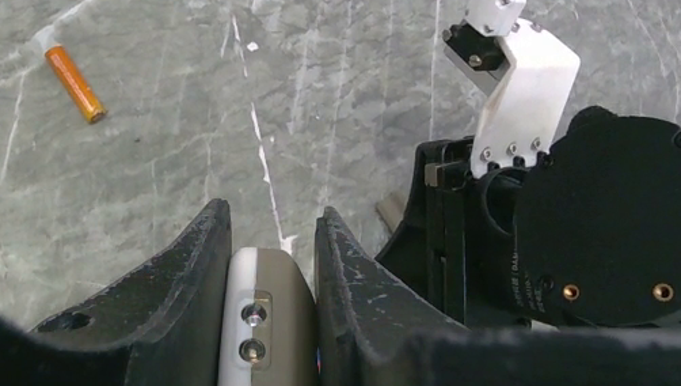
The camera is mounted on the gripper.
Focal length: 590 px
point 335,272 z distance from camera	10.1 centimeters.
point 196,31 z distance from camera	34.4 centimeters.
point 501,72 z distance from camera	25.9 centimeters.
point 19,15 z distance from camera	29.5 centimeters.
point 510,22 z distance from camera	24.2 centimeters.
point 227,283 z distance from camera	12.4 centimeters.
